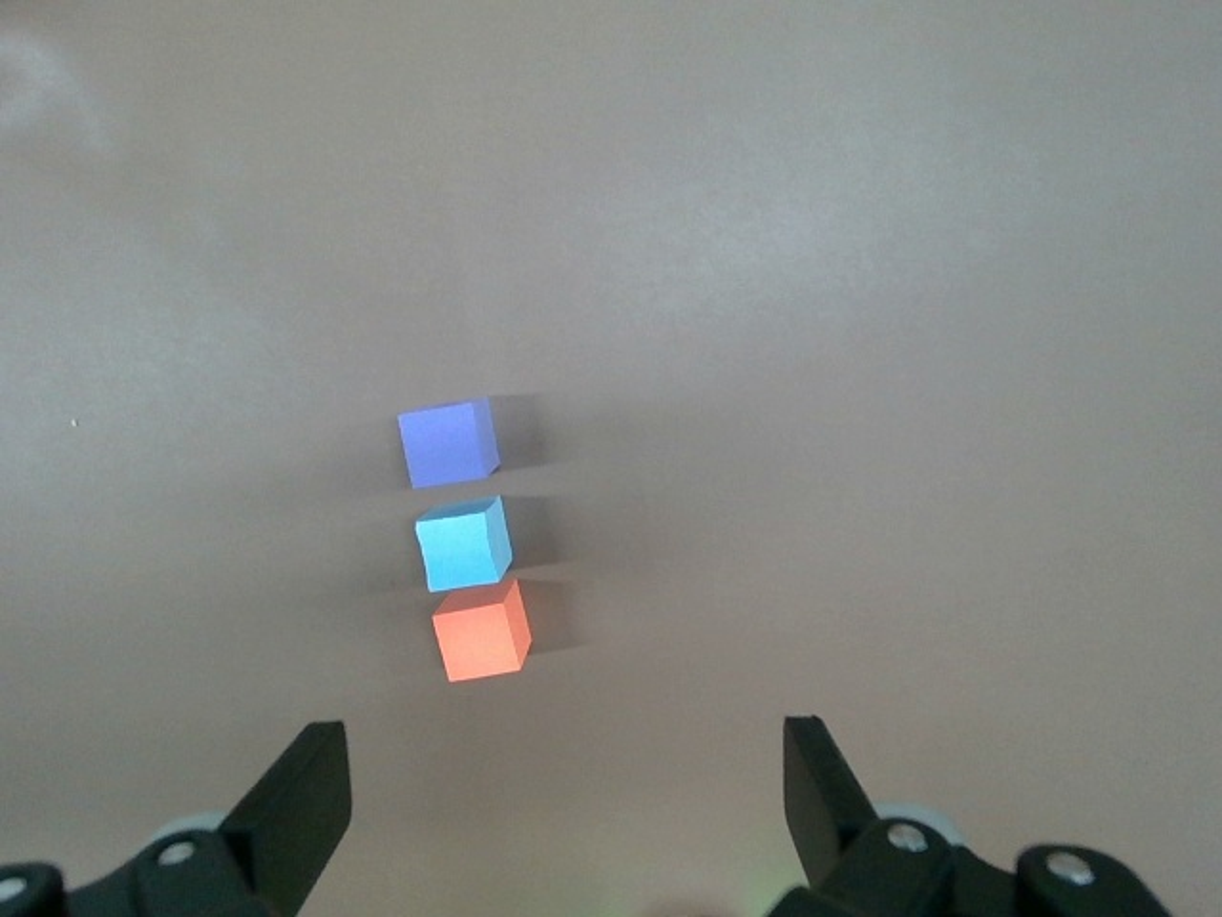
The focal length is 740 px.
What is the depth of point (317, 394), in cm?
63.8
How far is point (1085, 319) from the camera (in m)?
0.589
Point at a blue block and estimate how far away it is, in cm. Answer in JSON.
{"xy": [447, 438], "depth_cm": 57.3}
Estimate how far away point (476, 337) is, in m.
0.620
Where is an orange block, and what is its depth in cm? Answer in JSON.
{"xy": [482, 625], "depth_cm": 60.8}
